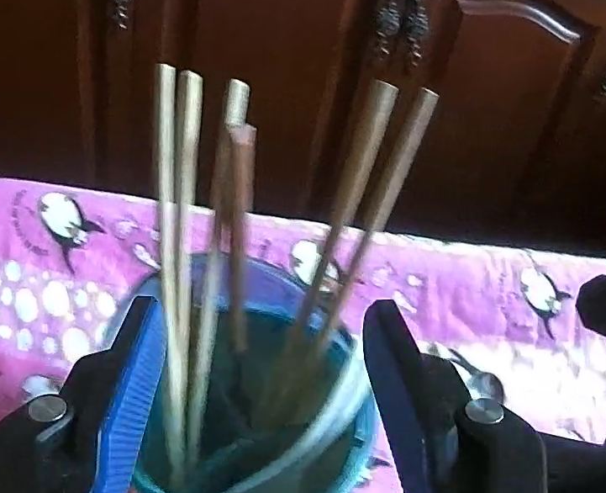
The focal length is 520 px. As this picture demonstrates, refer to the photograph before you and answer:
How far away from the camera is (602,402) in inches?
14.94

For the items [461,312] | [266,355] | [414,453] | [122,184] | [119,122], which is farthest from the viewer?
[122,184]

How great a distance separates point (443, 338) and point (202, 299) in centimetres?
22.9

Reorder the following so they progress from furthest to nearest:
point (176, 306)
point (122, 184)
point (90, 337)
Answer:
point (122, 184) → point (90, 337) → point (176, 306)

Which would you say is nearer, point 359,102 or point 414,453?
point 414,453

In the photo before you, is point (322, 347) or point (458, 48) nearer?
point (322, 347)

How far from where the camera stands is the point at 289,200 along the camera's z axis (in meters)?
0.943

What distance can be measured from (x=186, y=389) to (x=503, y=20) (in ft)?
2.397

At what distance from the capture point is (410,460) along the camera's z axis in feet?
0.290

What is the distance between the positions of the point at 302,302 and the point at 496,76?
0.695 meters

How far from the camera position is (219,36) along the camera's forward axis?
717 millimetres

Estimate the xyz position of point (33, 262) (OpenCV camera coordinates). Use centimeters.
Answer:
(-19.5, 1.6, 34.1)

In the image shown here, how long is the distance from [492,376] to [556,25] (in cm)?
62.4

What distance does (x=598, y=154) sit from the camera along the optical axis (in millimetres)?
896

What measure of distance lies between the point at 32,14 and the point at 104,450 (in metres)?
0.792

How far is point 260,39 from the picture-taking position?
2.382 ft

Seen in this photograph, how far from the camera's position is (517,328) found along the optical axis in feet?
1.315

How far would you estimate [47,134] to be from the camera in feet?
2.662

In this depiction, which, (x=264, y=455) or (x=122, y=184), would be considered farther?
(x=122, y=184)

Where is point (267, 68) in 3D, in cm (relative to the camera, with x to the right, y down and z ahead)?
(-5.2, -27.1, 75.8)

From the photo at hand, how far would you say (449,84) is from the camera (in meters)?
0.790

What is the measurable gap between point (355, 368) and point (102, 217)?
0.774ft

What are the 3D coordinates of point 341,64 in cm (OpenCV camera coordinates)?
(6.2, -27.7, 76.0)
